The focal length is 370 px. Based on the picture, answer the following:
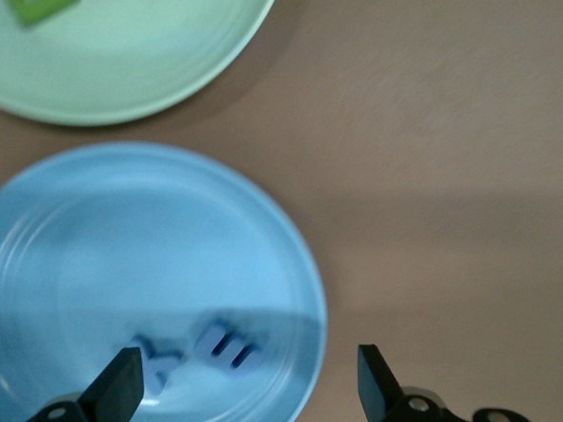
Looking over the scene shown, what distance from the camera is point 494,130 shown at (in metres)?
0.211

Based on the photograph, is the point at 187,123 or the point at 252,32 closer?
the point at 252,32

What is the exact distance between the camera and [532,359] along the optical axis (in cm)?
23.8

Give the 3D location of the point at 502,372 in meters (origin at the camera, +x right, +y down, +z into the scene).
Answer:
(0.145, 0.106, 0.238)

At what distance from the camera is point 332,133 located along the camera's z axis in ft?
0.674

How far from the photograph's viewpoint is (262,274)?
207 mm

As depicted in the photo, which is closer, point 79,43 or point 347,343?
point 79,43

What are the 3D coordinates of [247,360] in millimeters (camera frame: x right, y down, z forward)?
(-20, 87, 210)

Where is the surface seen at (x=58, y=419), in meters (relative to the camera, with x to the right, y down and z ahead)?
(-0.061, 0.057, 0.097)

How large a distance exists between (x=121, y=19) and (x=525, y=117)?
8.98 inches

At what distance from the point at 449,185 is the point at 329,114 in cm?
8.2

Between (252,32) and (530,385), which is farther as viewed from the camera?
(530,385)

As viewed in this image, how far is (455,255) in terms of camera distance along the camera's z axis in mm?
222

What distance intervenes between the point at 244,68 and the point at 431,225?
140 millimetres

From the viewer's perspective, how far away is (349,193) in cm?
21.2

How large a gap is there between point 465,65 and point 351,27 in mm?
67

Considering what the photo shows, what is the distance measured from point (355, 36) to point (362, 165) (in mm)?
69

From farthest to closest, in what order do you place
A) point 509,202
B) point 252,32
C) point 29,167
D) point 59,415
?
point 509,202
point 29,167
point 252,32
point 59,415

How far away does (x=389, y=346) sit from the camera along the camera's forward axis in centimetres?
23.0

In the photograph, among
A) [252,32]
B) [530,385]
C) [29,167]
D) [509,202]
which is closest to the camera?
[252,32]

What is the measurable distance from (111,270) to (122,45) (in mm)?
122

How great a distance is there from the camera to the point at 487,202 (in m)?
0.218

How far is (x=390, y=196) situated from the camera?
21.3 cm
